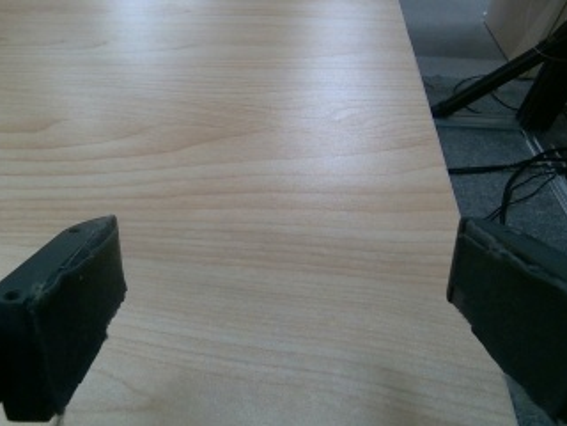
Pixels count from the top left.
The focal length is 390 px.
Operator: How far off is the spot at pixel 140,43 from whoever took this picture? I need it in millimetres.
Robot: 266 mm
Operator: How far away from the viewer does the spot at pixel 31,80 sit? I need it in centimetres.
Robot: 22.9 cm
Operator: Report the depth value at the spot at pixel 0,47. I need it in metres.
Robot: 0.261 m
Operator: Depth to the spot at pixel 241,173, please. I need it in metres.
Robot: 0.175 m
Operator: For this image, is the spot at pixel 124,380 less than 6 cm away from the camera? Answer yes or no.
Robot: no
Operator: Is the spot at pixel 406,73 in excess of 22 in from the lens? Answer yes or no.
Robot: no
